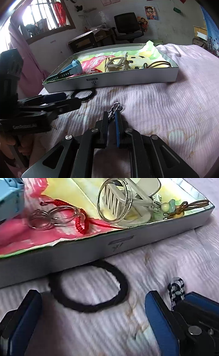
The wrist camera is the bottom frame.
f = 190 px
How far would I have to move to get from the shallow white box at (x=45, y=271) to the hair clip at (x=126, y=200) in a straight line (mm)?
Answer:
94
Estimate how far the spot at (x=22, y=273) lies from the spot at (x=183, y=254) in the physical scene. Use mm.
Answer:
151
Report the depth value at the shallow white box at (x=45, y=271). Use mm.
Answer:
119
What distance is the spot at (x=19, y=227) from the camera at (mm)?
Answer:
139
Give the depth of the hair clip at (x=126, y=200) relative to the camera. Use mm.
Answer:
160
